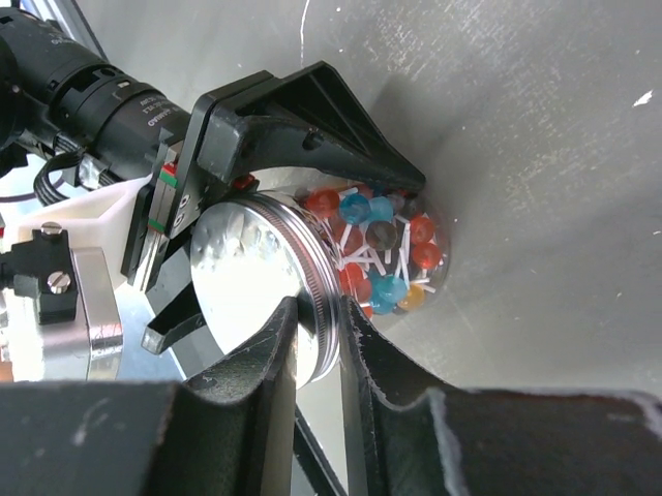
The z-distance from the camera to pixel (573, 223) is 0.176 m.
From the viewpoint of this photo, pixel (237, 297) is 0.169 m away.
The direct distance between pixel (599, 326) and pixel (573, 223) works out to 0.047 m.
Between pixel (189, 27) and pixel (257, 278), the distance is 0.254 m.
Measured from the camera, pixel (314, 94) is 0.183 m away.
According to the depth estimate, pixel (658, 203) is 0.155 m from the camera.
